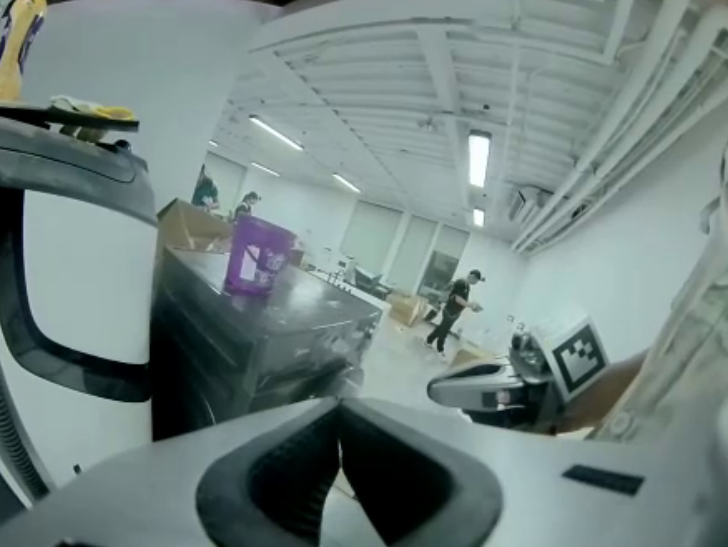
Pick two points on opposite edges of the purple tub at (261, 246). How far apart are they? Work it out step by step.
Actual size: about 14.0 cm
Edge pixels: (231, 249), (283, 266)
Apparent size = sqrt((283 - 231)^2 + (266 - 249)^2) = 55 px
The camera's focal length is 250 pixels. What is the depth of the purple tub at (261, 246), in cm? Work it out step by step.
Distance = focal length * actual size / apparent size = 250 * 14.0 / 55 = 63.6 cm
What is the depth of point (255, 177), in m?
5.408
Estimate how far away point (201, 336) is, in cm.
54.9
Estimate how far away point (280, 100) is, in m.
3.349
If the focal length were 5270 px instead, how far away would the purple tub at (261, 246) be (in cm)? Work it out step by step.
Distance = focal length * actual size / apparent size = 5270 * 14.0 / 55 = 1341.5 cm
